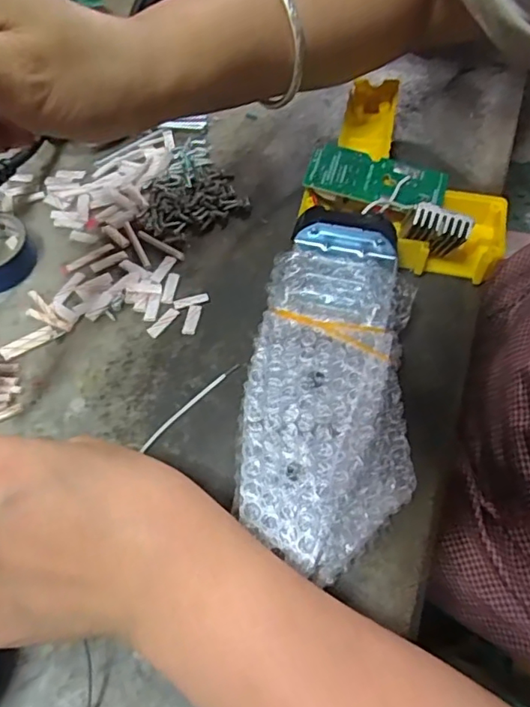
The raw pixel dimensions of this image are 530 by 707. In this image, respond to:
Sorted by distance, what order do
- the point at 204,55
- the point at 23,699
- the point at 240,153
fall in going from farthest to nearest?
the point at 240,153
the point at 204,55
the point at 23,699

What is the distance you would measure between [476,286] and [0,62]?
25.4 centimetres

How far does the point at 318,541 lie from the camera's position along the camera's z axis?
0.23 m

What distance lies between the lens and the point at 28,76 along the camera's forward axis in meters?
0.19

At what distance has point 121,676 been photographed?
216 mm

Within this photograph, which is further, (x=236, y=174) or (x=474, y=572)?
(x=474, y=572)

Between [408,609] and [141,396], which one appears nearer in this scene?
[408,609]

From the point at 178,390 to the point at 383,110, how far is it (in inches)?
9.35

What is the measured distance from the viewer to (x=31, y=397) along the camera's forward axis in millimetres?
289

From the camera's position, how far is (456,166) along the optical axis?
378 mm

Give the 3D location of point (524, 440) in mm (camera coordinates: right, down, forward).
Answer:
(191, 64, 399)

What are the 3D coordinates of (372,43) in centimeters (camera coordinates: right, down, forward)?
(6.1, -17.6, 31.6)

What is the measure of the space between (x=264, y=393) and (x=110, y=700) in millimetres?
140

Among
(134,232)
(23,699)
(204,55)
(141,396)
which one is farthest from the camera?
(134,232)

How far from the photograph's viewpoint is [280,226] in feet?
1.15

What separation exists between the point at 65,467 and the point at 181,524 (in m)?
0.04

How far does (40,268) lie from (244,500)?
7.98 inches

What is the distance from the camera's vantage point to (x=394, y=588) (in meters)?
0.23

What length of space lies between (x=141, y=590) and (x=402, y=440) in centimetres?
13.2

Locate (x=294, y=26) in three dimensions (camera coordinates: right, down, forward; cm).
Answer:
(1.4, -15.8, 27.0)

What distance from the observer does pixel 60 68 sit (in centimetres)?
19.6

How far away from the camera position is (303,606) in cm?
18.4
